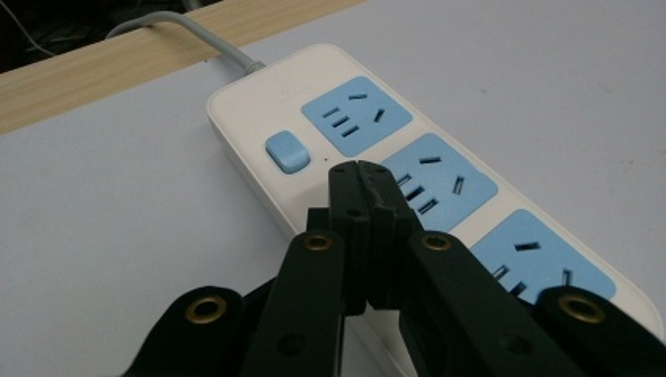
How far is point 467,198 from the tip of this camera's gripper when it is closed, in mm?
36

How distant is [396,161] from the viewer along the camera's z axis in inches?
4.88

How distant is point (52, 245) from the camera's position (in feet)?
0.474

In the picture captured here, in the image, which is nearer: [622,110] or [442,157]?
[442,157]

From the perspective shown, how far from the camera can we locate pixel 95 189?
0.159 m

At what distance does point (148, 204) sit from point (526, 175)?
171 mm

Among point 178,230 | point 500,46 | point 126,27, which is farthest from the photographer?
point 126,27

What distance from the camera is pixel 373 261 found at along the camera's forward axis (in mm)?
79

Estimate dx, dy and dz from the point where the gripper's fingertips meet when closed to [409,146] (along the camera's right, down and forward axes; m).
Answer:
(0.019, -0.023, 0.014)

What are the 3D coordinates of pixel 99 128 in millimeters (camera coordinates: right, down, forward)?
(-125, -32, 181)

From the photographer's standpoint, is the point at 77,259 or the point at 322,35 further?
the point at 322,35

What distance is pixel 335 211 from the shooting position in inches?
3.17

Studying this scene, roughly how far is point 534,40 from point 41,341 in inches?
11.09

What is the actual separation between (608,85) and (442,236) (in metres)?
0.175

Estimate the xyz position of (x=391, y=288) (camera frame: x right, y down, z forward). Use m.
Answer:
(0.014, 0.023, 0.079)

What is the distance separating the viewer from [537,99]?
6.99 inches

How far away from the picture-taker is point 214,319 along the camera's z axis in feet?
0.186

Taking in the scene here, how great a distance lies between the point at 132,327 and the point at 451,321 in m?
0.120

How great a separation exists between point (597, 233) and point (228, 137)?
0.153 meters

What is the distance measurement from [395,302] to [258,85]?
0.365 feet

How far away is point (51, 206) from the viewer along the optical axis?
6.10 inches

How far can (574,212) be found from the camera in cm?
14.2

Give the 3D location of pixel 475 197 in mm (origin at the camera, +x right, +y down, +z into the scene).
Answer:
(48, 3, 115)

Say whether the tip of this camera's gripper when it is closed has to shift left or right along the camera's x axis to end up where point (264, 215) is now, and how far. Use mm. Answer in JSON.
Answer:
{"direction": "left", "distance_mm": 39}

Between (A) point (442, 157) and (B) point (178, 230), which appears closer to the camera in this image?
(A) point (442, 157)

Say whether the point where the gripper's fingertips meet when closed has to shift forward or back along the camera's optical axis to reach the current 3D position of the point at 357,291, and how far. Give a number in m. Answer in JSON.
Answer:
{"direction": "back", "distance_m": 0.035}

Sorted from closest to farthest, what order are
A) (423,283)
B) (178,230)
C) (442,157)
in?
(423,283) → (442,157) → (178,230)
